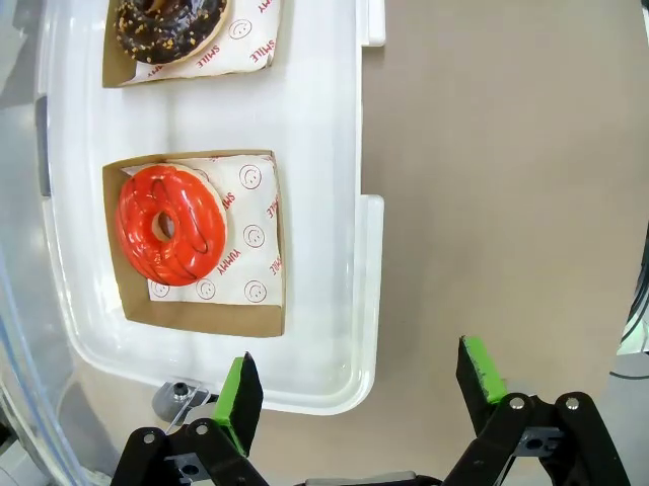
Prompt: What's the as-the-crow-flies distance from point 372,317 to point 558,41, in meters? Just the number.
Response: 0.255

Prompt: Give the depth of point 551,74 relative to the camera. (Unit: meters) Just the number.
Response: 0.215

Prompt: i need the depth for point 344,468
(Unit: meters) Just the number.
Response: 0.334

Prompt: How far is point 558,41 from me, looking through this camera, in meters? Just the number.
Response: 0.206

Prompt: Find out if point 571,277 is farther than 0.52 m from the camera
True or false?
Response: False

